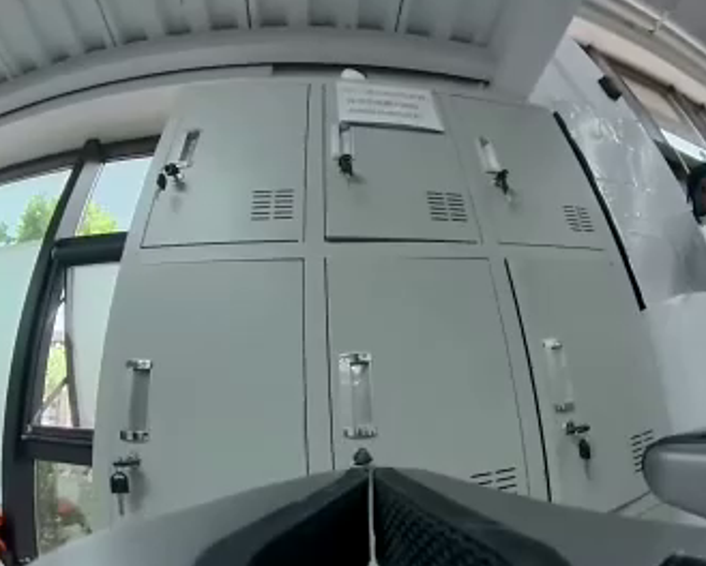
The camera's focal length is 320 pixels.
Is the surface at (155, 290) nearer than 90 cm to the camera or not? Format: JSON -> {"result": true}
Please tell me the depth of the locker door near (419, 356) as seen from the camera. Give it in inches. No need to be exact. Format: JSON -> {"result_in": 16}
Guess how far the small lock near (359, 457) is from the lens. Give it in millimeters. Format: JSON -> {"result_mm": 347}
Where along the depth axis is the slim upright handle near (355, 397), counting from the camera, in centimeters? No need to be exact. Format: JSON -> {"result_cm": 38}
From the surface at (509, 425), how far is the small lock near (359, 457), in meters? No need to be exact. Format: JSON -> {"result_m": 0.21}
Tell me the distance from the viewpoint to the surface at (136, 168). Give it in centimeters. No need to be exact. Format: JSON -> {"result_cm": 148}
